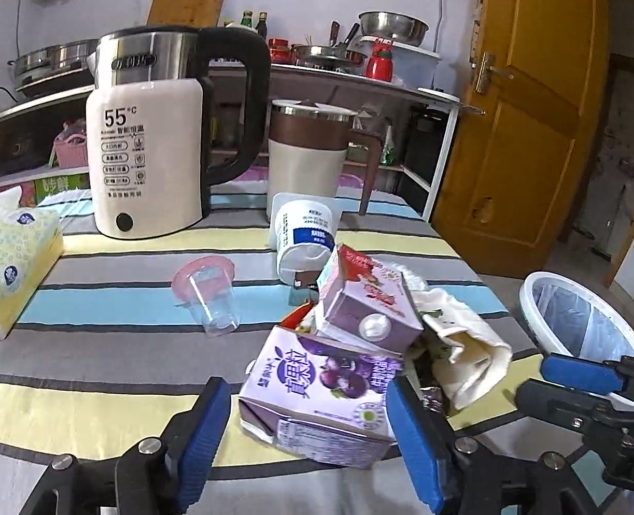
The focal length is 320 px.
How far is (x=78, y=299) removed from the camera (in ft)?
0.667

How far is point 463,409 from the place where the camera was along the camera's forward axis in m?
0.173

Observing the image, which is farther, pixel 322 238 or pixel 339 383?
pixel 322 238

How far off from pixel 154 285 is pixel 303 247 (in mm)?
125

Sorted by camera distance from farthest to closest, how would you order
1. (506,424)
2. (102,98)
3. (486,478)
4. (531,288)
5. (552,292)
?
(552,292)
(531,288)
(102,98)
(506,424)
(486,478)

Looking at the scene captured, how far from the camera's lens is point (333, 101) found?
1.269 m

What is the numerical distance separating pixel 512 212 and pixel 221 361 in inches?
58.28

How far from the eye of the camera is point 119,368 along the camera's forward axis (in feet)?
0.528

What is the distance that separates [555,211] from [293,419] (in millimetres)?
1720

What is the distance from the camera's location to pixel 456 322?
17.7 cm

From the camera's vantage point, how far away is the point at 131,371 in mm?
161

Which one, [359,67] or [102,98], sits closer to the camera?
[102,98]

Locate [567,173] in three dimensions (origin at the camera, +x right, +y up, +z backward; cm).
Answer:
(122.8, 46.3, -117.2)

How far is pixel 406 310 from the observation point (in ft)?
0.556

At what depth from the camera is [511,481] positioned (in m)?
0.056

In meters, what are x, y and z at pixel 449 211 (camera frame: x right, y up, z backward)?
(0.552, 0.203, -1.246)

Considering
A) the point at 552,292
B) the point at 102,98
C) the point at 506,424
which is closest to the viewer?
the point at 506,424

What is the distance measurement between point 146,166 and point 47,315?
162 millimetres

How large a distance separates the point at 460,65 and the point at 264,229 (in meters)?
1.451

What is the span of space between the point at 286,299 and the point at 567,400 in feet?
0.667

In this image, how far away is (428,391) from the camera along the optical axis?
0.174 meters

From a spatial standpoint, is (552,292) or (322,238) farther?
(552,292)

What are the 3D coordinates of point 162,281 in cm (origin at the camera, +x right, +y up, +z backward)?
(-12.8, -1.7, -24.2)
